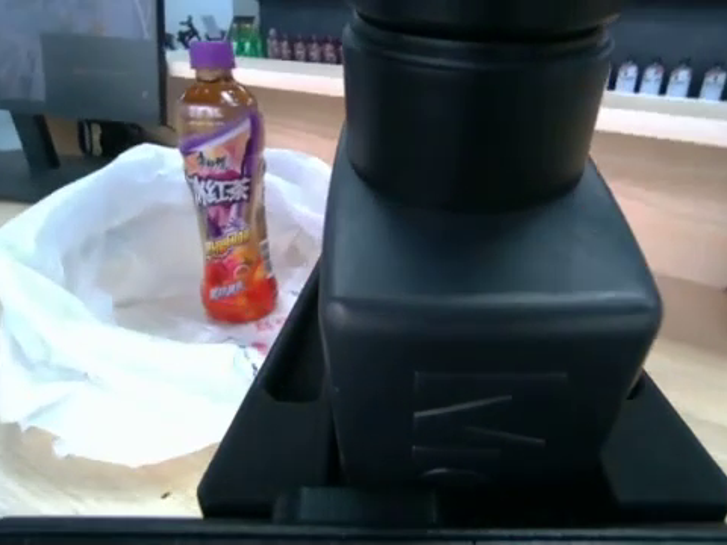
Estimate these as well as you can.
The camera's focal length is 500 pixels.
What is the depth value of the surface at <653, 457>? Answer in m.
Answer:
0.068 m
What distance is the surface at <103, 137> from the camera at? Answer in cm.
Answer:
87.2 cm
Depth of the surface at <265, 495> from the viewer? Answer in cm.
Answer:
6.6 cm
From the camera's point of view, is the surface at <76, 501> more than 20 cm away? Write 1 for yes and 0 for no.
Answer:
1
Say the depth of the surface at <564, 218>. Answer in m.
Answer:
0.061 m
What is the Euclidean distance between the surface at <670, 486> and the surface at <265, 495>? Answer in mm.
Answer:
55 mm
